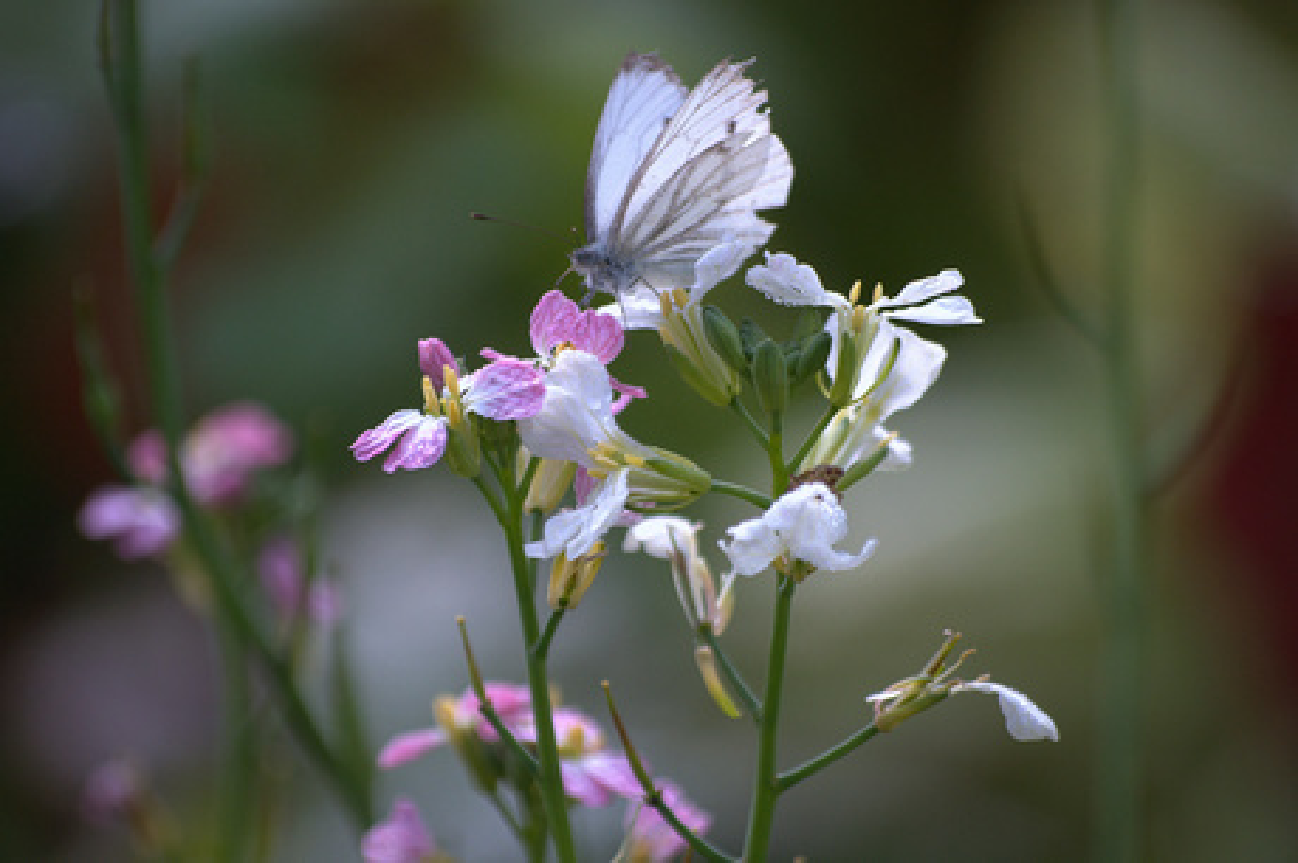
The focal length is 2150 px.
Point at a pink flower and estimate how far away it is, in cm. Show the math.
Pixel: (447, 404)
Opposite edges: (354, 455), (534, 368)
Size in pixels = √((534 − 354)² + (455 − 368)²) = 200 px
Physical size ≈ 2.0 cm
Distance = focal length × physical size ÷ size in pixels = 2150 × 2.0 ÷ 200 = 21.5 cm
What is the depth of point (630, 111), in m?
0.262
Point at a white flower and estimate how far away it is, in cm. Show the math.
Pixel: (870, 353)
Opposite edges: (856, 289), (895, 469)
Size in pixels = √((895 − 856)² + (469 − 289)²) = 184 px
Physical size ≈ 2.0 cm
Distance = focal length × physical size ÷ size in pixels = 2150 × 2.0 ÷ 184 = 23.4 cm
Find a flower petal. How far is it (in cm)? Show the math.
Pixel: (585, 523)
Opposite edges: (529, 557), (627, 486)
Size in pixels = √((627 − 529)² + (557 − 486)²) = 121 px
Physical size ≈ 1.2 cm
Distance = focal length × physical size ÷ size in pixels = 2150 × 1.2 ÷ 121 = 21.3 cm
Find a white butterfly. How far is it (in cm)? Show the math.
Pixel: (678, 179)
Opposite edges: (622, 297), (732, 63)
Size in pixels = √((732 − 622)² + (297 − 63)²) = 259 px
Physical size ≈ 3.2 cm
Distance = focal length × physical size ÷ size in pixels = 2150 × 3.2 ÷ 259 = 26.6 cm
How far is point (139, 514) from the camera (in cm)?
33.3
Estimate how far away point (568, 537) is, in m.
0.208
